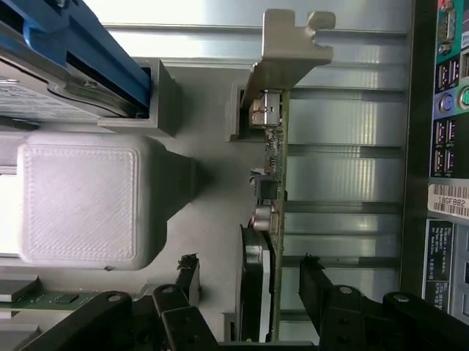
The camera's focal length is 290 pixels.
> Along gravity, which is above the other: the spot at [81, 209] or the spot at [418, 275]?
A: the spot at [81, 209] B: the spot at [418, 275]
A
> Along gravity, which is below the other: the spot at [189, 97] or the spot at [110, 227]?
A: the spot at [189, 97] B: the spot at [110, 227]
A
